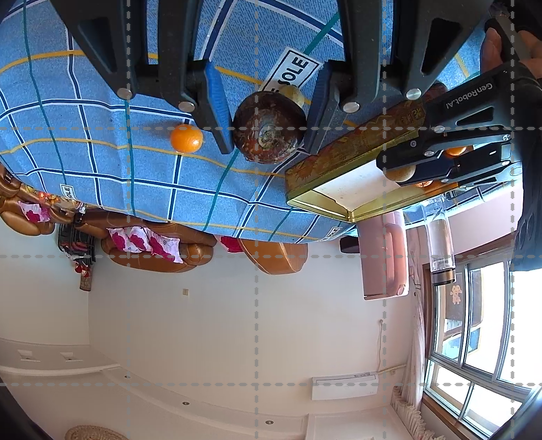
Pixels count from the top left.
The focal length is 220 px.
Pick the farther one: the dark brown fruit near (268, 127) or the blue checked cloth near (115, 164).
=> the blue checked cloth
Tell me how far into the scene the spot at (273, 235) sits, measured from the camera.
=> approx. 0.504m
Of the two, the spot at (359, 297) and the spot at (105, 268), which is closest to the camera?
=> the spot at (359, 297)
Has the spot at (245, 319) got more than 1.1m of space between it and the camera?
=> yes
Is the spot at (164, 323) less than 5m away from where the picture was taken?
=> yes
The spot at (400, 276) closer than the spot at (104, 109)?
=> no
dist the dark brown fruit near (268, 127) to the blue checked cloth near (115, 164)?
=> approx. 0.311m
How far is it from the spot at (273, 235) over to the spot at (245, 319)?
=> approx. 2.354m
